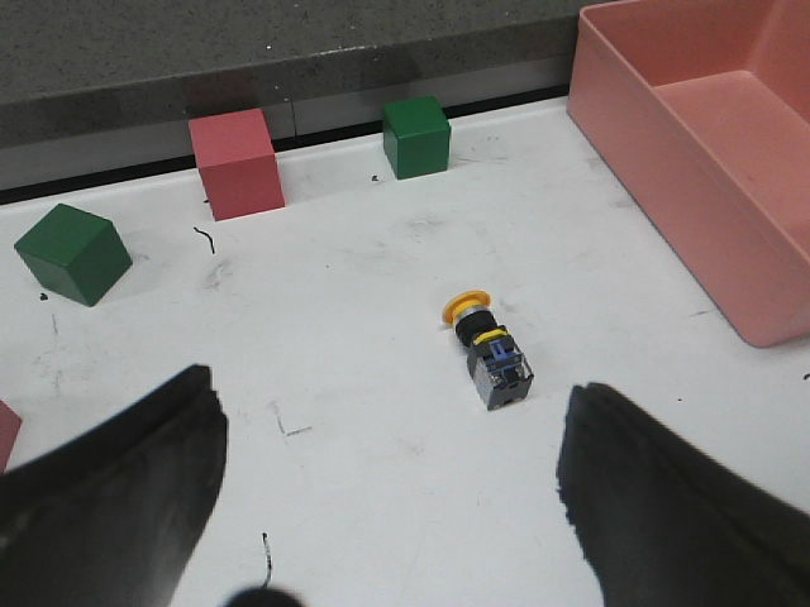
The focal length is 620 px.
After a horizontal mirror of the image, is the pink cube at pixel 234,152 found to the left or right of the green cube at pixel 74,252?
(A) right
(B) left
(B)
Pushing the green cube at pixel 74,252 from its right side in the image, would it travel toward the edge or the middle of the photo?
(A) the middle
(B) the edge
(B)
If you convert top-origin pixel y to y-up coordinates using y' = height - y, which has the larger y', the green cube at pixel 74,252 or the pink cube at pixel 234,152?
(A) the pink cube
(B) the green cube
(A)
